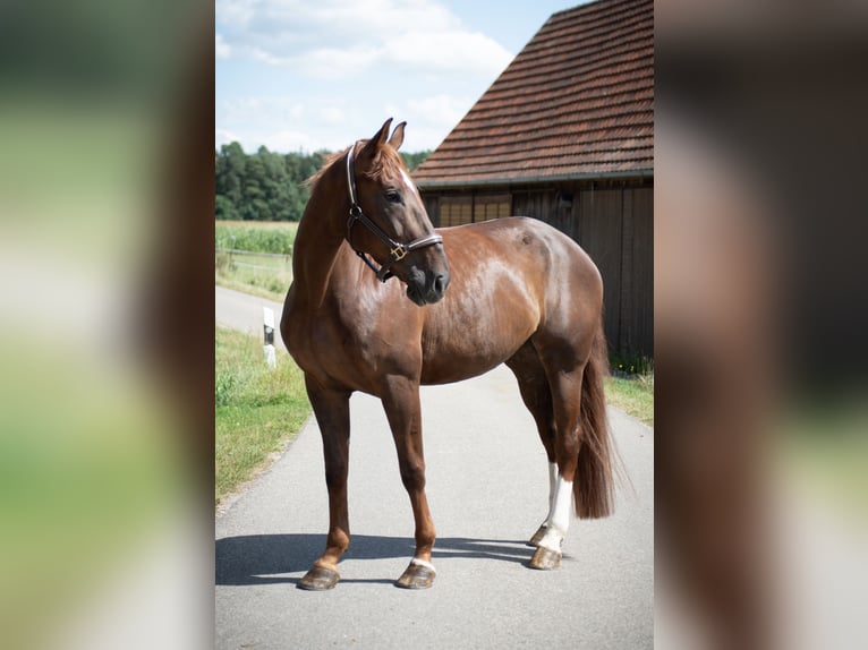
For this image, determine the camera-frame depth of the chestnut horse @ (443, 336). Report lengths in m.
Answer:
~4.7 m.
